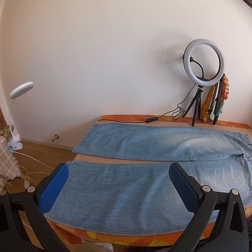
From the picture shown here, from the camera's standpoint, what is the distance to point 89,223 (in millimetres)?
213

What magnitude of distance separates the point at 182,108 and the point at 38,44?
1066 mm

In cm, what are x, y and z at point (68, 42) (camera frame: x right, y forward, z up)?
(-33.6, 52.7, 50.5)

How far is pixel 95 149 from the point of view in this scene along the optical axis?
0.464 metres

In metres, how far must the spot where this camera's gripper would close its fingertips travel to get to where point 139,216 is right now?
0.217

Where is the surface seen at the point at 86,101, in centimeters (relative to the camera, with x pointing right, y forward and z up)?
(-25.4, 72.9, 15.8)

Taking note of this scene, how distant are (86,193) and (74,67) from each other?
0.669 metres

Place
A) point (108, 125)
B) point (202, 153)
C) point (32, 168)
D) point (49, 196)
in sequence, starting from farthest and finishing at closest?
point (32, 168)
point (108, 125)
point (202, 153)
point (49, 196)

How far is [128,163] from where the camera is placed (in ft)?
1.310

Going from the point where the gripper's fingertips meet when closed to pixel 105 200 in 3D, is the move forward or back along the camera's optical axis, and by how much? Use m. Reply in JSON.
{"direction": "forward", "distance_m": 0.147}

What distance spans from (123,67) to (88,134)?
0.399m

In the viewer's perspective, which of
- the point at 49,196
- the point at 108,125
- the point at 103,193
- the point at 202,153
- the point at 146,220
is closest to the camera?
the point at 49,196

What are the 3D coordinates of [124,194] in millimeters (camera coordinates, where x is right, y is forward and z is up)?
(-3, 292, -187)

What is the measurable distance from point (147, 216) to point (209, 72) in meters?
0.729

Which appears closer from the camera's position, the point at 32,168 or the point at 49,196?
the point at 49,196

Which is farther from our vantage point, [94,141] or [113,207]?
[94,141]

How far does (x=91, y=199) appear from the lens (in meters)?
0.275

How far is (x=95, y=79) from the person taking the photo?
0.643m

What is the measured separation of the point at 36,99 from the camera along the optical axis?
765 mm

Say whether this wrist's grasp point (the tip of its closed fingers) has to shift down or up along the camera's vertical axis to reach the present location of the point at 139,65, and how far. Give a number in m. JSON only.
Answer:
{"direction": "up", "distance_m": 0.357}

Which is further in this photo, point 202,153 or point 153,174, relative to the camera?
point 202,153

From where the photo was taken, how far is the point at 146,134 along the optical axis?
1.762ft

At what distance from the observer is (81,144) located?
0.499m

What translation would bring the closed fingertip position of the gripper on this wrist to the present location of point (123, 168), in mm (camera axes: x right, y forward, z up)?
(-1, 248, -101)

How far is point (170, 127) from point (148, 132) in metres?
0.127

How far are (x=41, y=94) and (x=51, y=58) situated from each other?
304 millimetres

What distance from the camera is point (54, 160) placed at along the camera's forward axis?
2.845ft
